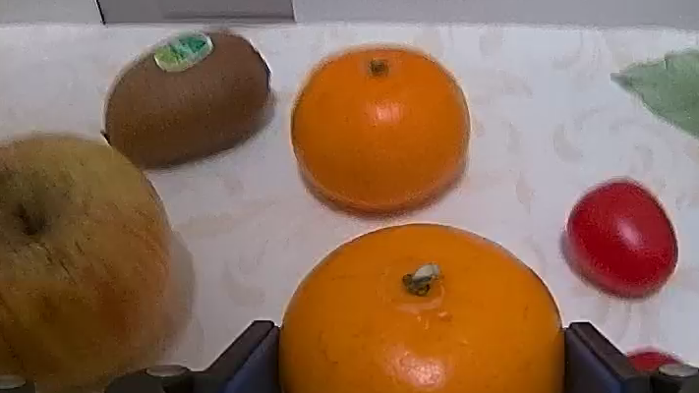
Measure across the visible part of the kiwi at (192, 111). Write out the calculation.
Physical size ≈ 4.4 cm
Opposite edges: (159, 45), (213, 153)
Apparent size = √((213 - 159)² + (153 - 45)²) = 121 px
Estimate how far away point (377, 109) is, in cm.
21.9
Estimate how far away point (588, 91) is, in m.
0.28
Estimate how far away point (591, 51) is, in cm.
29.0
